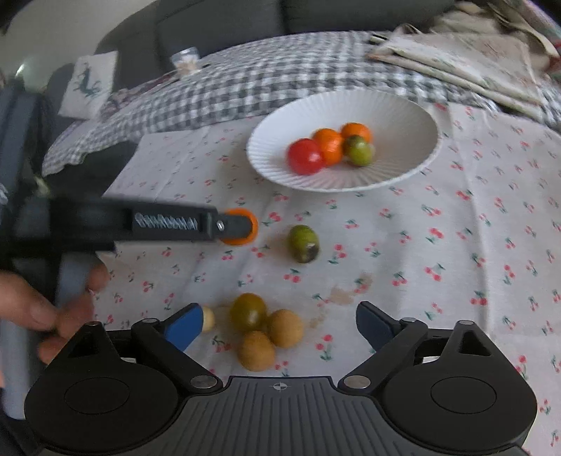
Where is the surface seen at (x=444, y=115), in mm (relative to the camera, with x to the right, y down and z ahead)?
(215, -168, 266)

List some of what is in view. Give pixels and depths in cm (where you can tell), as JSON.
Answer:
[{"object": "dark green-brown fruit", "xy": [248, 312], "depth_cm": 18.2}, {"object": "orange fruit", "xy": [254, 232]}, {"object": "lone green oval fruit", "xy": [303, 243], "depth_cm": 20.4}, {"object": "white ribbed plate", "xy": [403, 116], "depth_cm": 26.2}, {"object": "red fruit", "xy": [304, 156], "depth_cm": 23.2}]

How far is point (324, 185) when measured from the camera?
0.22m

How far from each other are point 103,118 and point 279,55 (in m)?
0.72

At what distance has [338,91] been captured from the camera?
31.6cm

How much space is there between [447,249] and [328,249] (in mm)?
103

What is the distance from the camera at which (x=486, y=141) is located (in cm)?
23.7

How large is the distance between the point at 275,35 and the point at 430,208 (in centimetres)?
83.5

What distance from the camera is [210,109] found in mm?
423

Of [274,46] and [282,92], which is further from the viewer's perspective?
[274,46]

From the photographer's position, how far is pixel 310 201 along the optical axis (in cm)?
25.8

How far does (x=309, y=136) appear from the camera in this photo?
0.31 metres

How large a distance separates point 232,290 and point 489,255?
0.22 metres

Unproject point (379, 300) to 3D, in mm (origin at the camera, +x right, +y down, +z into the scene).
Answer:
(71, 42, 178)

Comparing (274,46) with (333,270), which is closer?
(333,270)

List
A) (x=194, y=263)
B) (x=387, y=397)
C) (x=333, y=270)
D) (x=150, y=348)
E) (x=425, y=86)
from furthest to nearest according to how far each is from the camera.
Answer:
(x=425, y=86) → (x=194, y=263) → (x=333, y=270) → (x=150, y=348) → (x=387, y=397)

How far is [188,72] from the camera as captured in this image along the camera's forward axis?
1.810ft

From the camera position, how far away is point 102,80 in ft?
2.81
